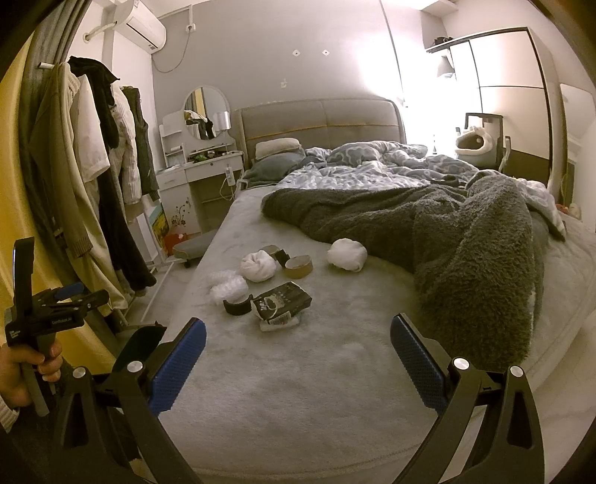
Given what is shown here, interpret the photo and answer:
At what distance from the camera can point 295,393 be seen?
0.21m

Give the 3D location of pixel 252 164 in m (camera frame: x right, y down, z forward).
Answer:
(-0.366, -0.698, 1.731)

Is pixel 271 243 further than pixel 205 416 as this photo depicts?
Yes

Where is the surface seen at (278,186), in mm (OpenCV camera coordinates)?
(-86, -282, 970)

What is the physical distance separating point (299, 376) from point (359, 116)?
2084mm

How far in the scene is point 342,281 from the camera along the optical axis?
379 mm

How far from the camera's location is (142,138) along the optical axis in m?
0.91

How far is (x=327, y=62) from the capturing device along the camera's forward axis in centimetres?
160.7

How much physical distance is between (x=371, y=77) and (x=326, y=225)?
84.50 inches

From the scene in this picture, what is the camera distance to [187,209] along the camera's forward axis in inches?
68.49

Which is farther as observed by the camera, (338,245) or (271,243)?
(271,243)

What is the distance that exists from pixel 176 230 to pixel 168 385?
199.3 cm

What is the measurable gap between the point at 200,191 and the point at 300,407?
6.460ft

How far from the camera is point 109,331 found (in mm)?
717

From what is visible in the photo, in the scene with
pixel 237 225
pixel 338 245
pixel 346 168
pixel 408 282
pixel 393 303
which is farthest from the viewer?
pixel 346 168

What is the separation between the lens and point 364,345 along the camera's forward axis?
253 mm

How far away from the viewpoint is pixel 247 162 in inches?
68.20

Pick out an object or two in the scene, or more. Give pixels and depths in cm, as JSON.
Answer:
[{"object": "crumpled black-and-white wrapper", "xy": [282, 300], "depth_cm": 30.4}, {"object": "dark fleece blanket", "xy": [466, 238], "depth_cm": 19.7}]
